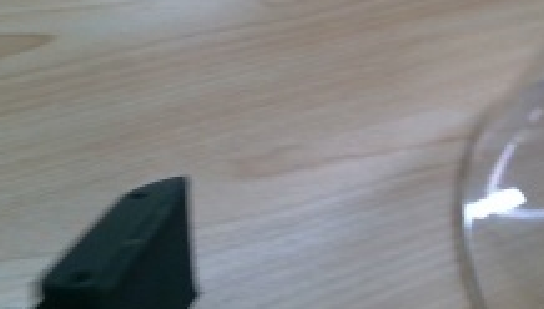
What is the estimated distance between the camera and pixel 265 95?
161 millimetres

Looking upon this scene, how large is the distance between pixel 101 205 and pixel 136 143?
0.019 meters

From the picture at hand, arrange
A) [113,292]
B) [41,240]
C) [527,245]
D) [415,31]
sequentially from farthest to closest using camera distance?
[415,31], [527,245], [41,240], [113,292]

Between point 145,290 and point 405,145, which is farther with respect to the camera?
point 405,145

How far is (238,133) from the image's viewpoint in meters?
0.153

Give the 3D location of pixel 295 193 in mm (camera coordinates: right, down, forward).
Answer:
(7, 11, 147)

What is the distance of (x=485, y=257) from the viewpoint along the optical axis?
0.147 metres

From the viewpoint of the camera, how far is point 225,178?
5.72 inches

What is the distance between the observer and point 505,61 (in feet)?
0.611

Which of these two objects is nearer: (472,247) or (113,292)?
(113,292)

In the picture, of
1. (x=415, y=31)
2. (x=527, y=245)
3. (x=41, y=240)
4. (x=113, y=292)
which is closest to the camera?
(x=113, y=292)

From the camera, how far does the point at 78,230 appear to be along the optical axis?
0.434 ft

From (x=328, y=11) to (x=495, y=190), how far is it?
0.080 metres

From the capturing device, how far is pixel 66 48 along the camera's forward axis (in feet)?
0.512

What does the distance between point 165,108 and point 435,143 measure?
80 millimetres

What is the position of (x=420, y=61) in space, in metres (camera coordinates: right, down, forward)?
(0.050, -0.031, 0.178)

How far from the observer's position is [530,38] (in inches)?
7.67

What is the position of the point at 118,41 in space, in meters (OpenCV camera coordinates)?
(-0.043, -0.032, 0.161)

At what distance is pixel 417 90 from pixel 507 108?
0.033m

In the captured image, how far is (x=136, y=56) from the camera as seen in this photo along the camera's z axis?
15.9cm

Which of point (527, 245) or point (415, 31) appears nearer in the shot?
point (527, 245)
